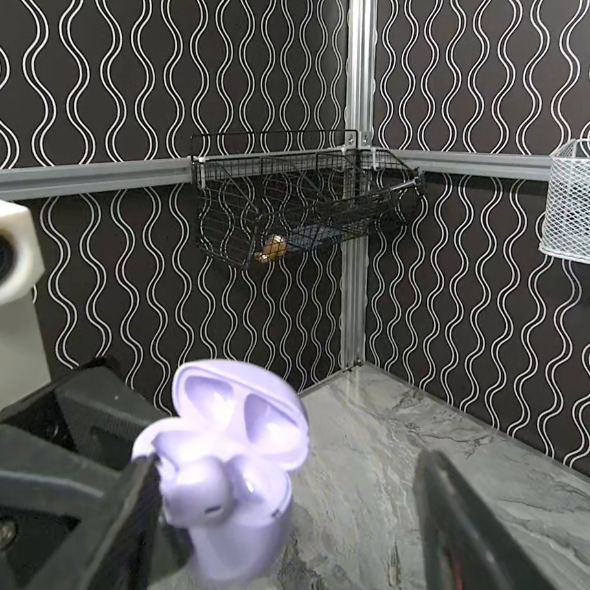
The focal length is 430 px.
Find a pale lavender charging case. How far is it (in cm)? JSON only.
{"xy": [239, 531], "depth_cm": 10.7}
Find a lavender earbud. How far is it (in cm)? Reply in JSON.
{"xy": [201, 488], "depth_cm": 10.7}
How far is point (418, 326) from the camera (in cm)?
82.0
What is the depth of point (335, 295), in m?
0.893
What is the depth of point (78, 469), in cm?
12.6
